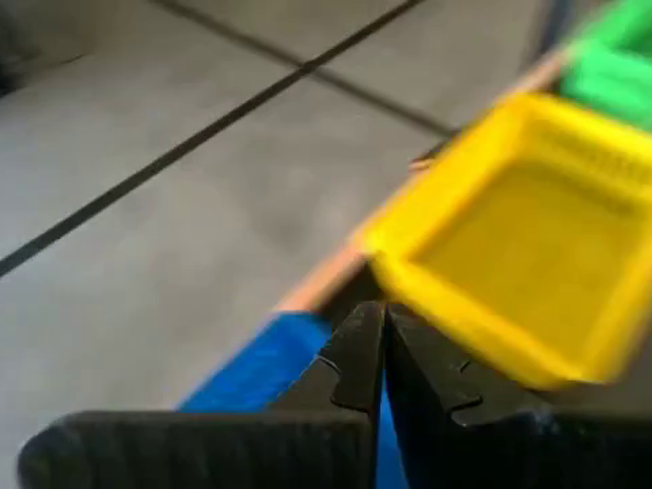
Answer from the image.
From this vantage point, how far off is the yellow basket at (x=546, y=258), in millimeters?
244mm from the camera.

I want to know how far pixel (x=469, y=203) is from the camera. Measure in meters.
0.271m, roughly.

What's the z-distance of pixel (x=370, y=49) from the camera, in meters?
Roughly 2.061m.

